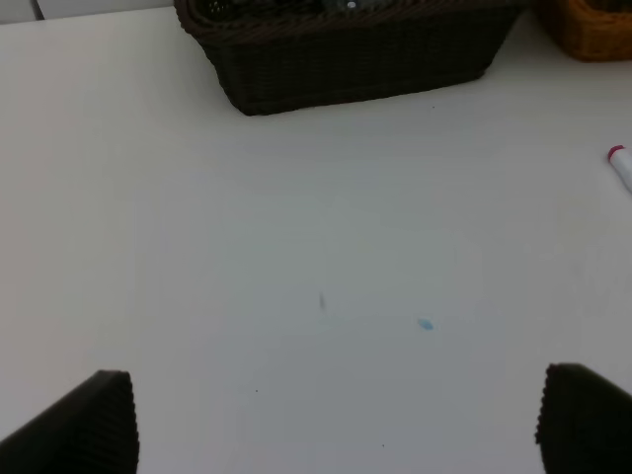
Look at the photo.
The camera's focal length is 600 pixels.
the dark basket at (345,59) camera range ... 0.455 meters
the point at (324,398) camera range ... 0.354 meters
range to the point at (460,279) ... 0.408 meters
